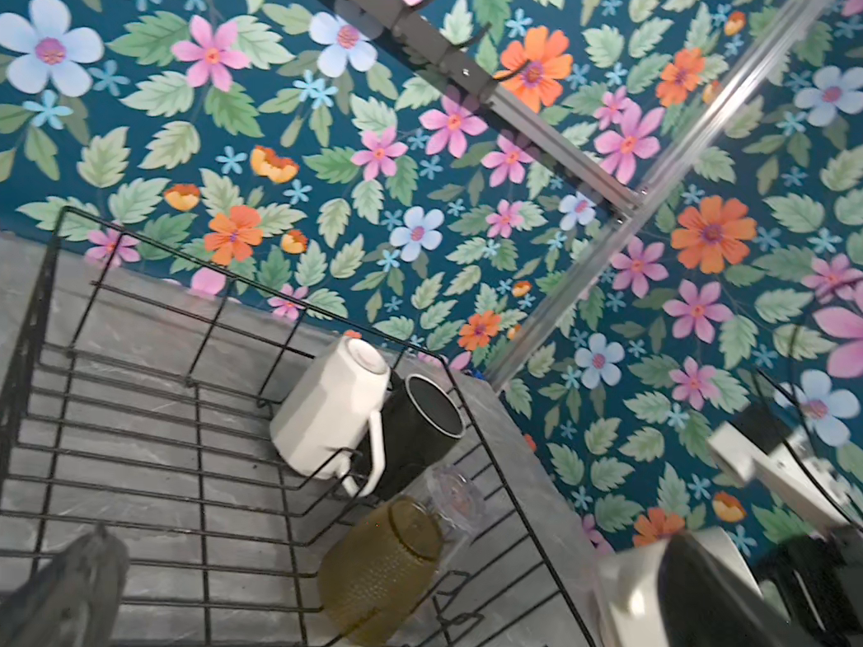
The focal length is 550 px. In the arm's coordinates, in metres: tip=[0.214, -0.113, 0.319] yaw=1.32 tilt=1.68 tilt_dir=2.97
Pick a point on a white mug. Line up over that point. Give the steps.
White mug: at (330, 411)
Going straight down, the gripper lands: below the picture
Offset right in the picture ≈ 0.080 m
Offset up in the picture ≈ 0.354 m
Picture right, in the arm's axes = (cos(yaw), sin(yaw)) = (cos(1.32), sin(1.32)) = (0.248, 0.969)
Picture up, in the arm's axes = (-sin(yaw), cos(yaw)) = (-0.969, 0.248)
Move = offset right × picture right + offset up × picture up = 0.080 × (0.248, 0.969) + 0.354 × (-0.969, 0.248) = (-0.323, 0.165) m
New position = tip + move = (0.214, -0.113) + (-0.323, 0.165) = (-0.109, 0.052) m
Length of the move = √((-0.323)² + 0.165²) = 0.363 m
Lined up before the move (within 0.02 m)? 0.363 ≥ 0.02, so no
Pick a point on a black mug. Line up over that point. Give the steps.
Black mug: at (424, 421)
Going straight down, the gripper lands: below the picture
Offset right in the picture ≈ 0.167 m
Offset up in the picture ≈ 0.379 m
Picture right, in the arm's axes = (cos(yaw), sin(yaw)) = (cos(1.32), sin(1.32)) = (0.248, 0.969)
Picture up, in the arm's axes = (-sin(yaw), cos(yaw)) = (-0.969, 0.248)
Move = offset right × picture right + offset up × picture up = 0.167 × (0.248, 0.969) + 0.379 × (-0.969, 0.248) = (-0.326, 0.256) m
New position = tip + move = (0.214, -0.113) + (-0.326, 0.256) = (-0.112, 0.143) m
Length of the move = √((-0.326)² + 0.256²) = 0.415 m
Lined up before the move (within 0.02 m)? 0.415 ≥ 0.02, so no
